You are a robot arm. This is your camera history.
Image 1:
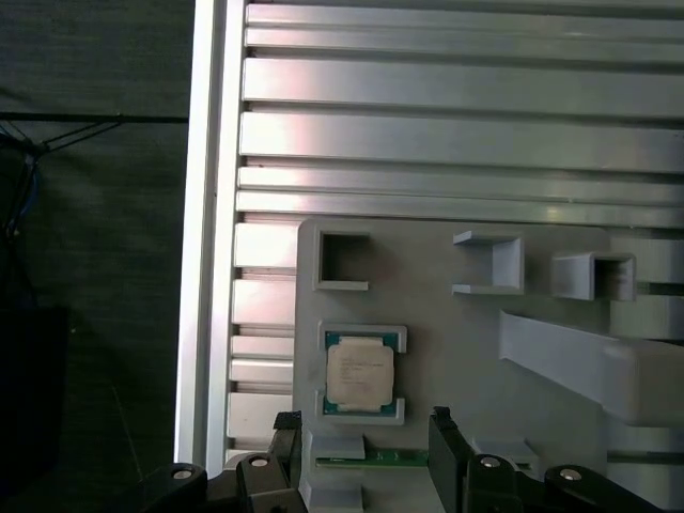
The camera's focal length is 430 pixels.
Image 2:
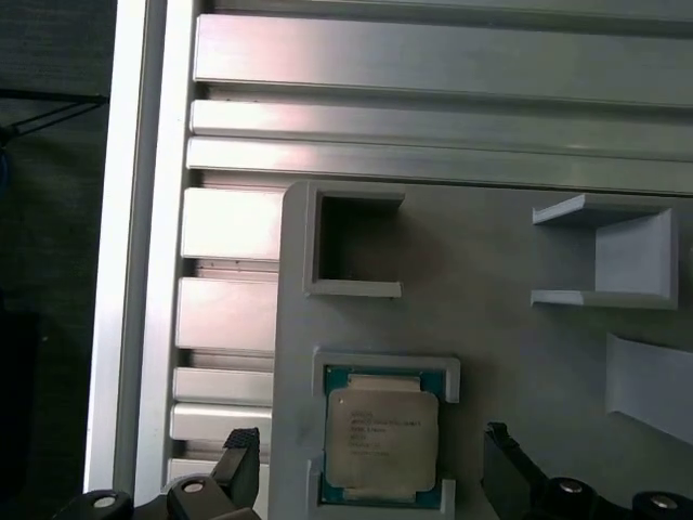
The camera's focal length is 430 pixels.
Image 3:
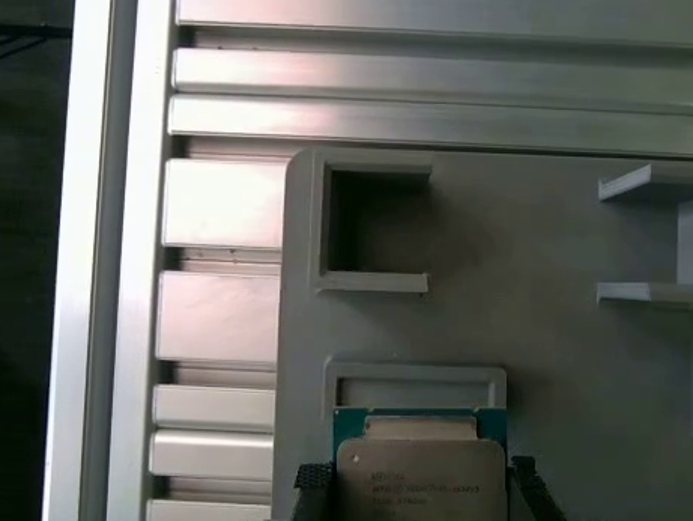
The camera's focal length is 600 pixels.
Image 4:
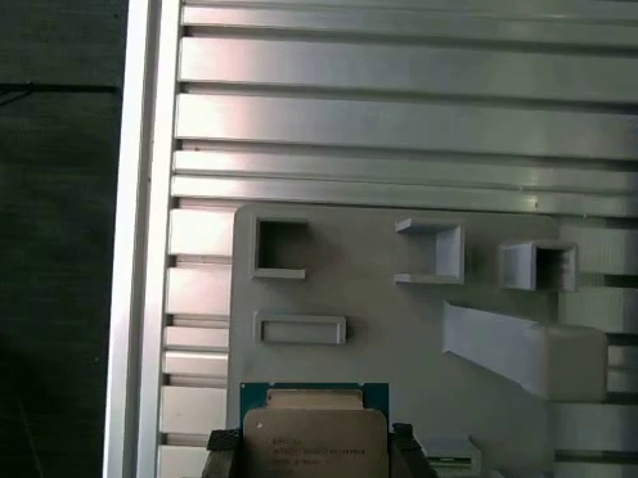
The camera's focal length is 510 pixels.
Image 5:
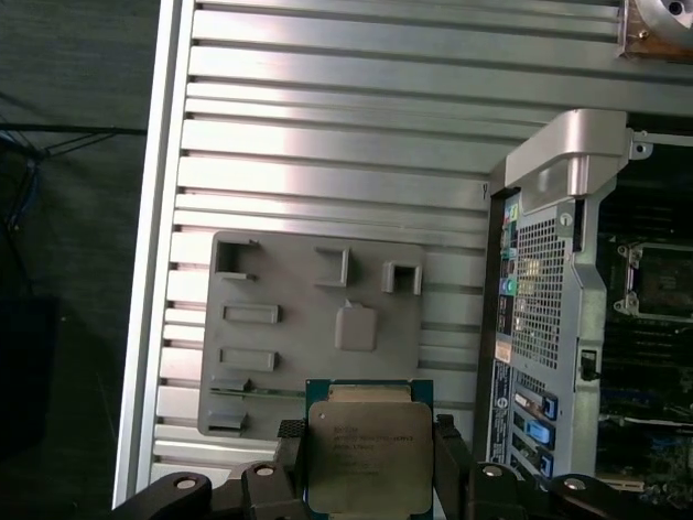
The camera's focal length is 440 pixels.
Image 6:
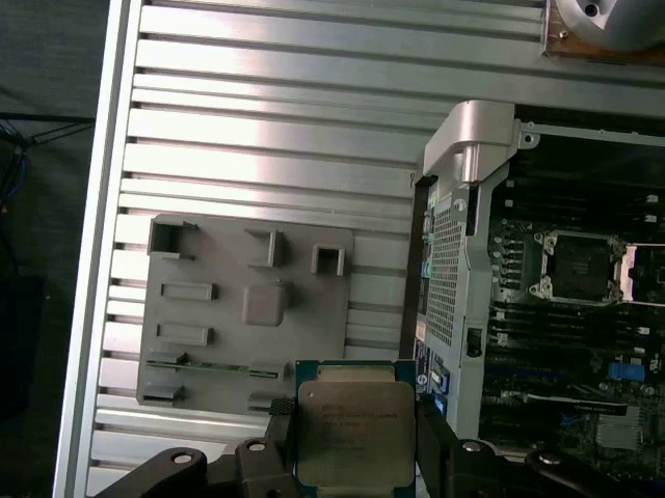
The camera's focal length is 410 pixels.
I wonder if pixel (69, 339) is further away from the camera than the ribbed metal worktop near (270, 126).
Yes.

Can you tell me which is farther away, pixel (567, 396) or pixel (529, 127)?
Pixel (567, 396).

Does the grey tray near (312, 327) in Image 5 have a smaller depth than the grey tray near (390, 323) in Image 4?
No.

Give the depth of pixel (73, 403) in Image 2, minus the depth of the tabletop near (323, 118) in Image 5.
56.4 cm.

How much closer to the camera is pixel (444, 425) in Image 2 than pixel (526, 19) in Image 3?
3.0 cm.

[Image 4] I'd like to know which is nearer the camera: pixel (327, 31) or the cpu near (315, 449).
The cpu near (315, 449).

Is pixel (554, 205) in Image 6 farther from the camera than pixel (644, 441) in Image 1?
Yes.

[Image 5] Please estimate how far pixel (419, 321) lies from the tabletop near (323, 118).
23.5 cm.

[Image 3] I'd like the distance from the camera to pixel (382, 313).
20.2 cm.

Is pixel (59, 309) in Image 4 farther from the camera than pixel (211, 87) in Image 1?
Yes.

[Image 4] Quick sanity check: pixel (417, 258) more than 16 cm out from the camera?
Yes.

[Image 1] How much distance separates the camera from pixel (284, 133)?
30.3 cm.

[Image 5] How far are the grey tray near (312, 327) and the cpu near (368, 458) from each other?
29.8 cm.

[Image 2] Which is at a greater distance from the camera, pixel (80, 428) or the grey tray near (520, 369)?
Pixel (80, 428).

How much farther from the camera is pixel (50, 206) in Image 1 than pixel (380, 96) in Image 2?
97.6 cm.

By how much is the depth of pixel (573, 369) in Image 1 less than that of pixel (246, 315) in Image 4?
13.1 cm.

